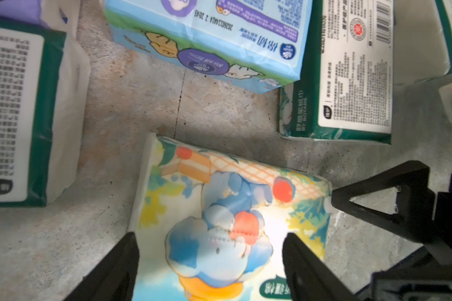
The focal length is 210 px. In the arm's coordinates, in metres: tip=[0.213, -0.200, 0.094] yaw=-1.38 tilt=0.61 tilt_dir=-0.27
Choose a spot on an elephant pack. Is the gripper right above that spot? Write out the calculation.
Elephant pack: at (226, 221)
Spot straight below the gripper: (193, 212)
Gap right in the image ≈ 0.021 m
Gap up in the image ≈ -0.006 m
Image right, in the arm's axes = (cos(yaw), sin(yaw)) = (cos(-1.38), sin(-1.38)) = (0.190, -0.982)
Image up, in the arm's axes = (-sin(yaw), cos(yaw)) = (0.982, 0.190)
Move = gap right × image right + gap up × image up = 0.021 × (0.190, -0.982) + (-0.006) × (0.982, 0.190) = (-0.002, -0.022) m
New position = tip + move = (0.213, -0.200) + (-0.002, -0.022) = (0.211, -0.222) m
Distance to move = √((-0.002)² + (-0.022)²) = 0.022 m
Lined up (within 0.02 m)? 0.022 ≥ 0.02, so no
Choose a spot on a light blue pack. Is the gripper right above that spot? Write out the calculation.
Light blue pack: at (206, 6)
Spot straight below the gripper: (193, 212)
Gap right in the image ≈ 0.006 m
Gap up in the image ≈ 0.121 m
Image right, in the arm's axes = (cos(yaw), sin(yaw)) = (cos(-1.38), sin(-1.38)) = (0.190, -0.982)
Image up, in the arm's axes = (-sin(yaw), cos(yaw)) = (0.982, 0.190)
Move = gap right × image right + gap up × image up = 0.006 × (0.190, -0.982) + 0.121 × (0.982, 0.190) = (0.120, 0.017) m
New position = tip + move = (0.213, -0.200) + (0.120, 0.017) = (0.333, -0.183) m
Distance to move = √(0.120² + 0.017²) = 0.121 m
Lined up (within 0.02 m)? 0.121 ≥ 0.02, so no
